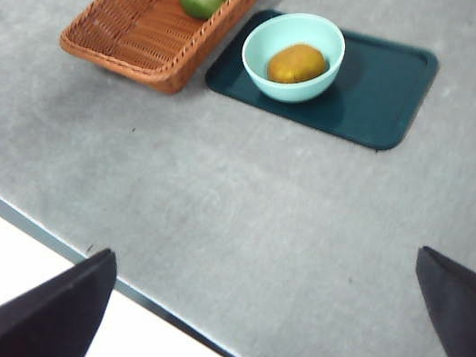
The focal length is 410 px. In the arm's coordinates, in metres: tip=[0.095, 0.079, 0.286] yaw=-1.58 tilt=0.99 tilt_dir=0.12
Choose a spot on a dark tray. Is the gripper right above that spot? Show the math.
Dark tray: at (382, 90)
Going straight down, the gripper lands: below the image
Offset right in the image ≈ 0.093 m
Offset up in the image ≈ 0.312 m
Image right, in the arm's axes = (cos(yaw), sin(yaw)) = (cos(-1.58), sin(-1.58)) = (-0.009, -1.000)
Image up, in the arm's axes = (-sin(yaw), cos(yaw)) = (1.000, -0.009)
Move = offset right × image right + offset up × image up = 0.093 × (-0.009, -1.000) + 0.312 × (1.000, -0.009) = (0.311, -0.096) m
Goal = tip + move = (0.095, 0.079) + (0.311, -0.096) = (0.406, -0.017) m
Distance to move = √(0.311² + (-0.096)²) = 0.325 m
Lined up (within 0.02 m)? 0.325 ≥ 0.02, so no
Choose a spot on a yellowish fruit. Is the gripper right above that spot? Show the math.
Yellowish fruit: at (297, 63)
Going straight down, the gripper lands: below the image
Offset right in the image ≈ -0.004 m
Offset up in the image ≈ 0.321 m
Image right, in the arm's axes = (cos(yaw), sin(yaw)) = (cos(-1.58), sin(-1.58)) = (-0.009, -1.000)
Image up, in the arm's axes = (-sin(yaw), cos(yaw)) = (1.000, -0.009)
Move = offset right × image right + offset up × image up = -0.004 × (-0.009, -1.000) + 0.321 × (1.000, -0.009) = (0.321, 0.001) m
Goal = tip + move = (0.095, 0.079) + (0.321, 0.001) = (0.416, 0.080) m
Distance to move = √(0.321² + 0.001²) = 0.321 m
Lined up (within 0.02 m)? 0.321 ≥ 0.02, so no
